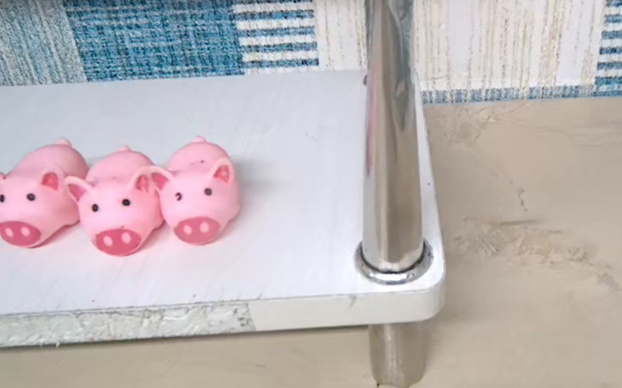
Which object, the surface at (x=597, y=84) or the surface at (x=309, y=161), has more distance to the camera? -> surface at (x=597, y=84)
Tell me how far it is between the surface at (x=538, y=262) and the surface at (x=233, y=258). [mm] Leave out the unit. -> 170
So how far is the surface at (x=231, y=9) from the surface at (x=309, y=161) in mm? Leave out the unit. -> 251
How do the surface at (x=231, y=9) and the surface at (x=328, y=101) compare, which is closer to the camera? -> surface at (x=328, y=101)
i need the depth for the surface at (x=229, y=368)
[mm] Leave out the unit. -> 274
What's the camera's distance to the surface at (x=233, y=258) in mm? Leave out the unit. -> 234
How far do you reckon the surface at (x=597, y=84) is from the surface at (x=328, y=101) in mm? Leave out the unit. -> 293
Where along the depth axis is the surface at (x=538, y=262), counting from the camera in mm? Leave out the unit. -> 293
